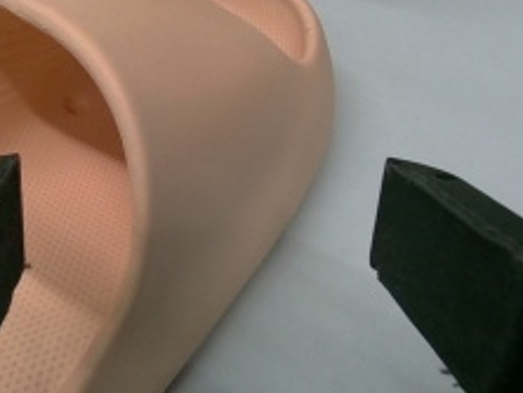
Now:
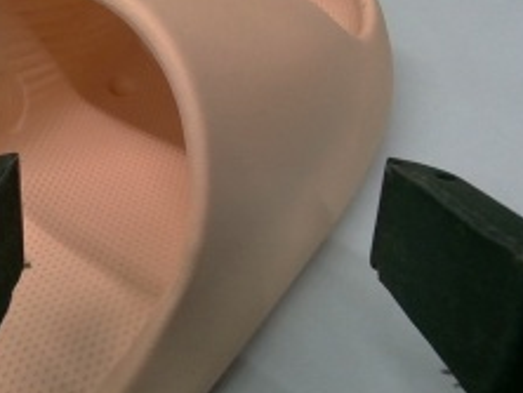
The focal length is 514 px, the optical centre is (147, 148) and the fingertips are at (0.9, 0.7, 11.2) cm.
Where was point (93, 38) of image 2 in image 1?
[45, 59]
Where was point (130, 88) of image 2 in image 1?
[86, 107]
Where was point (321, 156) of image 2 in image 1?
[263, 177]
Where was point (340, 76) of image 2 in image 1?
[280, 100]
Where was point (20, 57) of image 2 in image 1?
out of view
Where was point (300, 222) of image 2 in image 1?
[243, 240]
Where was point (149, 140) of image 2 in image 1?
[103, 158]
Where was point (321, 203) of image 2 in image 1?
[265, 221]
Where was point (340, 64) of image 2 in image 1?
[282, 88]
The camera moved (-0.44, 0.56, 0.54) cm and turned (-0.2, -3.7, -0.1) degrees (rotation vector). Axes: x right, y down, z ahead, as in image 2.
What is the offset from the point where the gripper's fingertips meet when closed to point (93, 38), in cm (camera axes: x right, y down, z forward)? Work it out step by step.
Match in image 1: (45, 59)
Lens distortion: small
Corrected for the turn = (45, 59) rotated by (0.2, 3.7, 0.1) degrees = (79, 58)
Disparity in y = 58 - 38 = 20 px
Pixels from centre = 58 - 148 = -90 px
Depth = (focal length * move down - pixels from centre * move ahead) / disparity = (514 * 0.56 - (-90) * 0.54) / 20 = (287.84 - (-48.6)) / 20 = 336.44 / 20 = 16.8 cm
Right of the camera = (x - centre x) * depth / focal length = (93 - 147) * 16.8 / 514 = -1.8 cm
Down from the camera = (y - centre y) * depth / focal length = (38 - 148) * 16.8 / 514 = -3.6 cm
Offset = (right, down, depth) - fingertips = (-1.8, -3.6, 16.8) - (0.9, 0.7, 11.2) = (-2.7, -4.3, 5.6) cm
Would the fingertips close on that exact spot? no
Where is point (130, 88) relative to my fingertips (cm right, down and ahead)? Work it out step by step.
Match in image 1: (86, 107)
Lens distortion: small
Corrected for the turn = (86, 107) rotated by (0.2, 3.7, 0.1) degrees = (120, 105)
Disparity in y = 105 - 88 = 17 px
Pixels from centre = 105 - 148 = -43 px
Depth = (focal length * move down - pixels from centre * move ahead) / disparity = (514 * 0.56 - (-43) * 0.54) / 17 = (287.84 - (-23.22)) / 17 = 311.06 / 17 = 18.3 cm
Right of the camera = (x - centre x) * depth / focal length = (130 - 147) * 18.3 / 514 = -0.6 cm
Down from the camera = (y - centre y) * depth / focal length = (88 - 148) * 18.3 / 514 = -2.1 cm
Offset = (right, down, depth) - fingertips = (-0.6, -2.1, 18.3) - (0.9, 0.7, 11.2) = (-1.5, -2.8, 7.1) cm
Would the fingertips close on that exact spot? no
